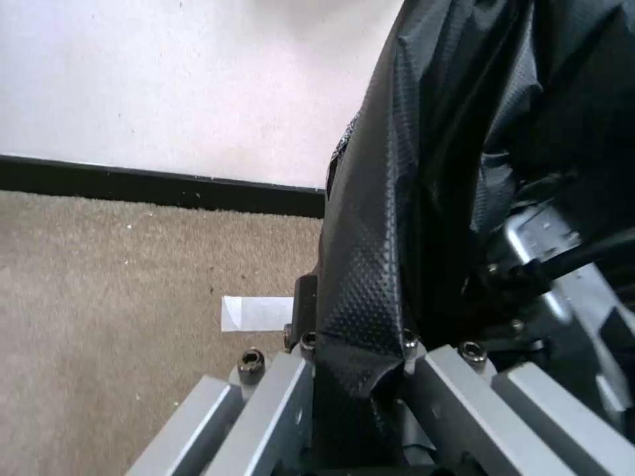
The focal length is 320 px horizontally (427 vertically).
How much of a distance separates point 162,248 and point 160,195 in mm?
86

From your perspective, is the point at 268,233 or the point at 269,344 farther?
the point at 268,233

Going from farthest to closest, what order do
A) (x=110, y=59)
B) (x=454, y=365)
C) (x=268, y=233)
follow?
(x=268, y=233), (x=110, y=59), (x=454, y=365)

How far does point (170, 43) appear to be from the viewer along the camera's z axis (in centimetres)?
46.8

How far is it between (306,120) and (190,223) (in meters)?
0.256

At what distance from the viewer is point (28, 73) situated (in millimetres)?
458

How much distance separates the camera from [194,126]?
0.541 metres

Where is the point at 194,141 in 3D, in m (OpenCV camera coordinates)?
(-0.210, -0.129, 0.553)

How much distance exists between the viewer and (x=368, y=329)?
101 mm

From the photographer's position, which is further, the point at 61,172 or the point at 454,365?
the point at 61,172

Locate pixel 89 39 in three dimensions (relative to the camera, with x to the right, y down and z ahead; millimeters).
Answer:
(-320, -212, 449)

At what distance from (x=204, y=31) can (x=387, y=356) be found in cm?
48.4

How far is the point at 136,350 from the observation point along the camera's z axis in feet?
1.464

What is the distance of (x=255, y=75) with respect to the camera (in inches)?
20.06

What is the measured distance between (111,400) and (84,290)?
14.9 centimetres

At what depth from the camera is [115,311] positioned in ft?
1.542

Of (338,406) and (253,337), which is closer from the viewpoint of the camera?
(338,406)

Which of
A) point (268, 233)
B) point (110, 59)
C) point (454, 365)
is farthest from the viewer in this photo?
point (268, 233)

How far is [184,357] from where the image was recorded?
1.494 ft

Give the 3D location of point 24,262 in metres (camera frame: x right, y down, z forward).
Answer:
(-0.442, 0.024, 0.482)

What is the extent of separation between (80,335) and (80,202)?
0.705ft

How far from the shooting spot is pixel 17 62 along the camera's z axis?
0.449m

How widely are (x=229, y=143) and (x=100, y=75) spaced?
200mm
